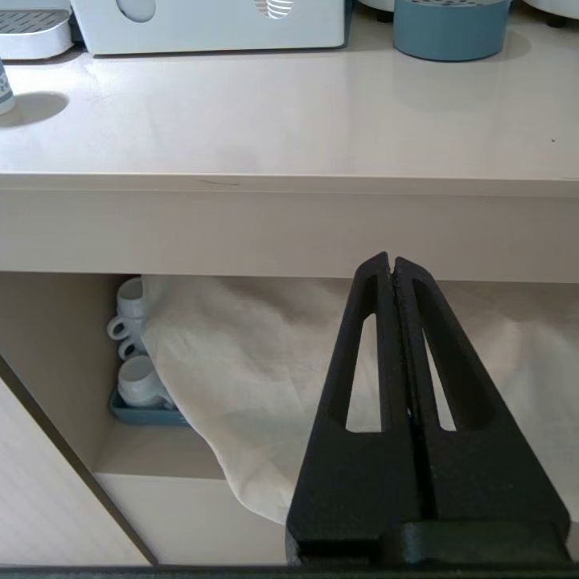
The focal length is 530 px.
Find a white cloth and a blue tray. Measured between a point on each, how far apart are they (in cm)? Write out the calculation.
White cloth: pixel (240, 330), depth ~ 70.7 cm
Blue tray: pixel (143, 416), depth ~ 78.2 cm
Offset across the image ~ 21.1 cm
Depth offset = 78.2 - 70.7 = 7.5 cm
Straight-line distance = sqrt(offset across the image**2 + depth offset**2) = sqrt(21.1**2 + 7.5**2) = 22.4 cm
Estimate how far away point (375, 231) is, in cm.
41.0
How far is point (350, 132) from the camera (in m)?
0.42
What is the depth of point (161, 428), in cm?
78.8
